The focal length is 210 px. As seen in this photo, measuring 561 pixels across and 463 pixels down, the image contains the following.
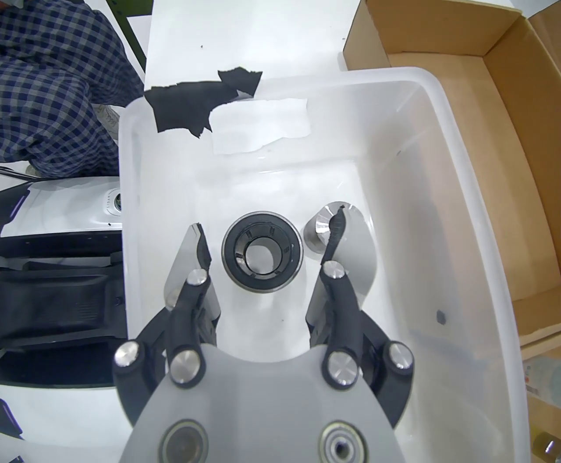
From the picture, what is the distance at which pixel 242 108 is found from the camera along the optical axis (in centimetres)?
13.2

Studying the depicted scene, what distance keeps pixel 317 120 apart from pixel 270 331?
180 mm

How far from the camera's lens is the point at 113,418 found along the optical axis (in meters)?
0.356

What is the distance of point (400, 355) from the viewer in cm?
6.5

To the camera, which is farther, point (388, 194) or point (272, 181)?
point (272, 181)

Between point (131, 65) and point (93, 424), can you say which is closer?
point (93, 424)

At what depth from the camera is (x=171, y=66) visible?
23.9 cm

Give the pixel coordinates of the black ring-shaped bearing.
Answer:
[263, 255]

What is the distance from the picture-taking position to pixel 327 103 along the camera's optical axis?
139mm

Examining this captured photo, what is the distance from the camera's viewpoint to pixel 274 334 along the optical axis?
0.607 feet

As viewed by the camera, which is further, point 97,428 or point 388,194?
point 97,428

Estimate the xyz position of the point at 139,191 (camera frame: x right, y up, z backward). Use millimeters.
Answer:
(-75, 16, -117)

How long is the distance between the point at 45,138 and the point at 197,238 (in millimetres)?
431

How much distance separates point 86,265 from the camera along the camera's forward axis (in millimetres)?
523

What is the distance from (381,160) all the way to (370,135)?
0.025 metres

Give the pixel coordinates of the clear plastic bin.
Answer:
(455, 130)

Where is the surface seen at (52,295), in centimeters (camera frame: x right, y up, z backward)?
(-49.7, -17.1, -44.4)

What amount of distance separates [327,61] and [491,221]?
258mm

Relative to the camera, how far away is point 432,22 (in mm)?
206
